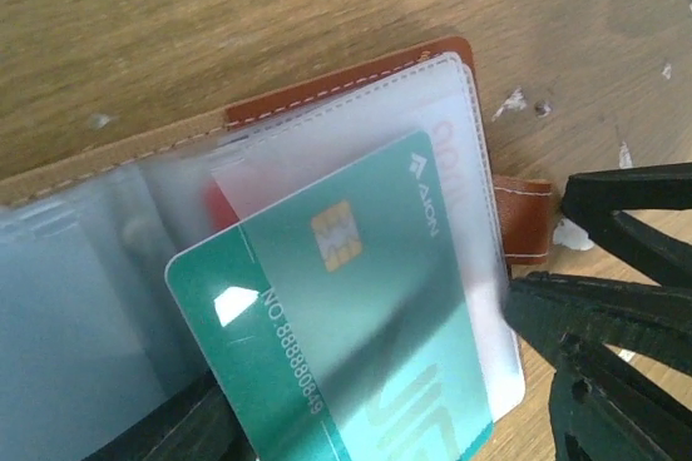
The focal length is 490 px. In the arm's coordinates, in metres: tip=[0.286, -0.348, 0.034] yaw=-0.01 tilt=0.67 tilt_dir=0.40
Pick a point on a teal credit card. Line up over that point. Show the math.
Teal credit card: pixel (324, 310)
Going straight down, the gripper lands at: (390, 376)
Error right in the image ~ -0.014 m
Error up in the image ~ 0.019 m
Image right, in the arm's axes = (cos(yaw), sin(yaw)) = (cos(-0.01), sin(-0.01)) = (1.000, -0.010)
Image up, in the arm's axes = (-sin(yaw), cos(yaw)) = (0.010, 1.000)
Move = error right * image right + error up * image up = -0.014 * (1.000, -0.010) + 0.019 * (0.010, 1.000) = (-0.014, 0.019) m
Target = tip + move = (0.286, -0.348) + (-0.014, 0.019) = (0.272, -0.329) m
Distance to move = sqrt((-0.014)**2 + 0.019**2) = 0.024 m
Lined up to begin with (within 0.02 m)? 0.024 >= 0.02, so no
